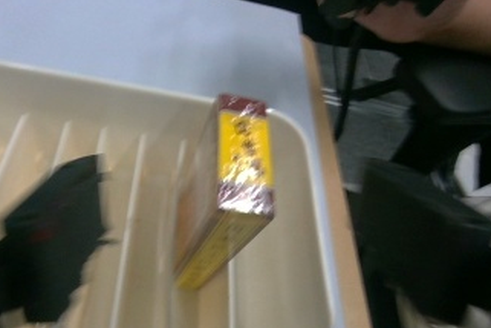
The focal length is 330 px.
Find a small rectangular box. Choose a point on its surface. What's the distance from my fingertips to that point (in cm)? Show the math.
Where the fingertips would meet: pixel (227, 187), depth: about 11.4 cm
Small rectangular box: pixel (227, 198), depth: about 12.5 cm
Ahead = object depth - fingertip depth = 12.5 - 11.4 = 1.1 cm
Right of the fingertips: about 0.1 cm
Down from the fingertips: about 0.5 cm
Distance = sqrt(ahead^2 + right^2 + down^2) = sqrt(1.1^2 + 0.1^2 + 0.5^2) = 1.2 cm
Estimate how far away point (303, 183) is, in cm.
18.5
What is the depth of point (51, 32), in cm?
33.8
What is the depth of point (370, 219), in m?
0.09
